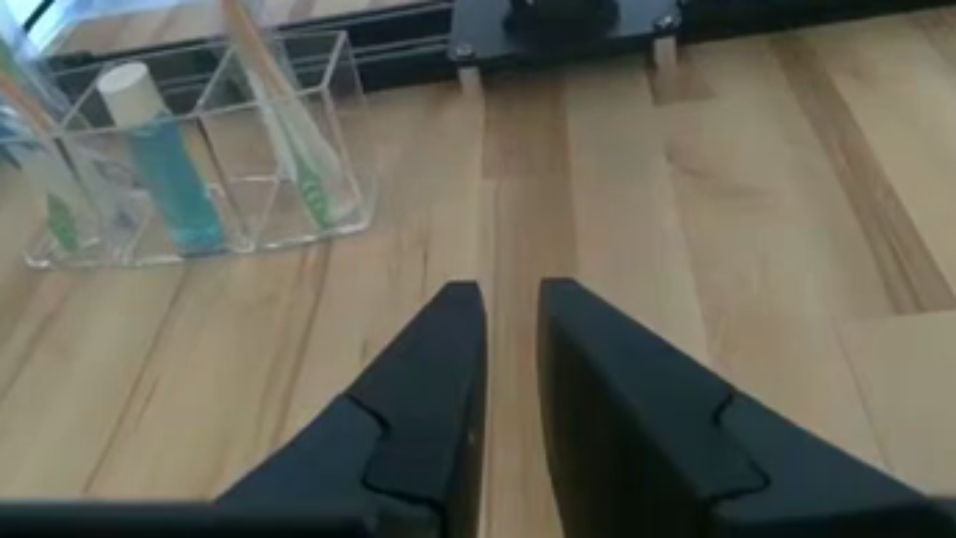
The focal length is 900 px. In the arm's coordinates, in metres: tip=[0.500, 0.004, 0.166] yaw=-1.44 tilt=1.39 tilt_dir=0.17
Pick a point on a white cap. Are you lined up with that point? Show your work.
White cap: at (126, 84)
Going straight down, the gripper lands: below the picture
Gap right in the picture ≈ -0.161 m
Gap up in the picture ≈ 0.262 m
Picture right, in the arm's axes = (cos(yaw), sin(yaw)) = (cos(-1.44), sin(-1.44)) = (0.130, -0.991)
Picture up, in the arm's axes = (-sin(yaw), cos(yaw)) = (0.991, 0.130)
Move = gap right * picture right + gap up * picture up = -0.161 * (0.130, -0.991) + 0.262 * (0.991, 0.130) = (0.239, 0.194) m
New position = tip + move = (0.500, 0.004) + (0.239, 0.194) = (0.739, 0.198) m
Length of the move = sqrt(0.239^2 + 0.194^2) = 0.308 m
Lined up (within 0.02 m)? 0.308 >= 0.02, so no
